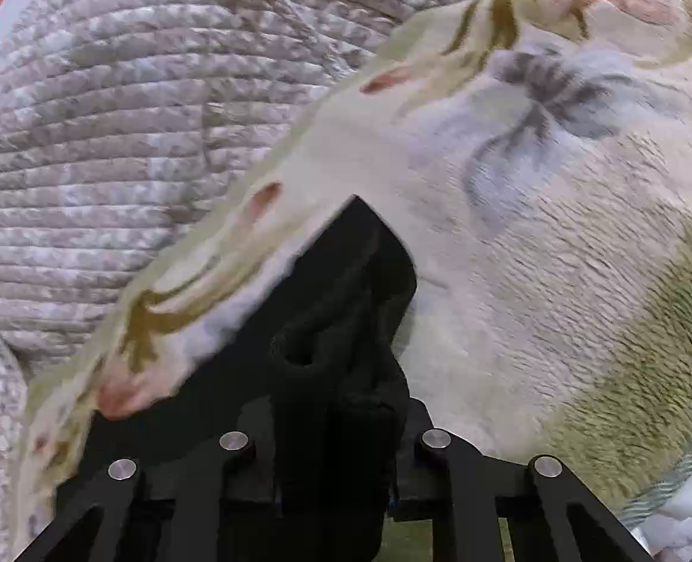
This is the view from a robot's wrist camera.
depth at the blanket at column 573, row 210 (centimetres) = 13.8
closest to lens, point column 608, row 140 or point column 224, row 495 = point column 224, row 495
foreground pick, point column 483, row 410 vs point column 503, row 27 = point column 483, row 410
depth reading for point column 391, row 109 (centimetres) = 29.1
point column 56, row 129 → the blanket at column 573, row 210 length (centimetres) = 59.2
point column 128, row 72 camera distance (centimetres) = 35.0
